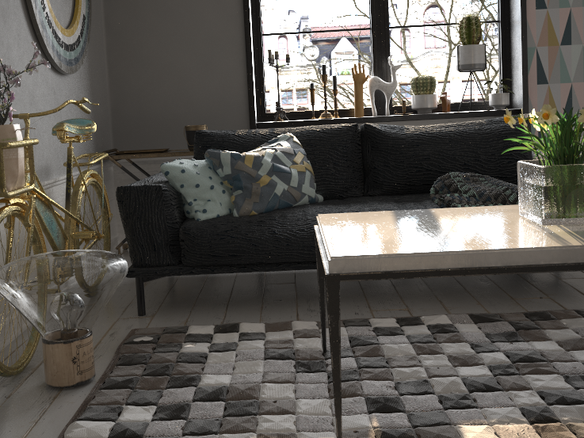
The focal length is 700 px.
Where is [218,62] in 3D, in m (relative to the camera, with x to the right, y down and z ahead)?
(-0.49, -1.03, 4.57)

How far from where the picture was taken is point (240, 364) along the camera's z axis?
244 centimetres

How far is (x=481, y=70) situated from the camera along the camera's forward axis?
457 cm

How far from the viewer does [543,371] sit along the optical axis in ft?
7.46

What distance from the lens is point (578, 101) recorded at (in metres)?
4.64

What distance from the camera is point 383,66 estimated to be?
15.7 ft

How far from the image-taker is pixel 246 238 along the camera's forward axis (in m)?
3.04

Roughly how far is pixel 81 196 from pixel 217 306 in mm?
819

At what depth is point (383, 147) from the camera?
140 inches

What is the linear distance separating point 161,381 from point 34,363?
0.59 m

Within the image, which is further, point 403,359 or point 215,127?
point 215,127

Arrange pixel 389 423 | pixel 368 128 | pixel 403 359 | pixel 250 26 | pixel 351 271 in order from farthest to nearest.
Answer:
1. pixel 250 26
2. pixel 368 128
3. pixel 403 359
4. pixel 389 423
5. pixel 351 271

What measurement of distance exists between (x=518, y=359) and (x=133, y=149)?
305 cm

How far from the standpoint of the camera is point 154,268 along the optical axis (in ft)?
10.1

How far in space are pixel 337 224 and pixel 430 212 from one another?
1.17 ft

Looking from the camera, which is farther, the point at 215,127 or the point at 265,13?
the point at 265,13

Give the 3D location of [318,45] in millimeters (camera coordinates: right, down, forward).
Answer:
(1357, -8693, 34682)

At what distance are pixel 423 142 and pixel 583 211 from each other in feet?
5.13

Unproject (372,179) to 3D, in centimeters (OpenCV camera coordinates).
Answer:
(41, -21, 363)

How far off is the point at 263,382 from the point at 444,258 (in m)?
0.80

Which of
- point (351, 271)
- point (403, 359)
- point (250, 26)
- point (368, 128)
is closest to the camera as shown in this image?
point (351, 271)

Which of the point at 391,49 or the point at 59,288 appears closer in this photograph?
the point at 59,288

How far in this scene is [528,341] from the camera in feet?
8.45
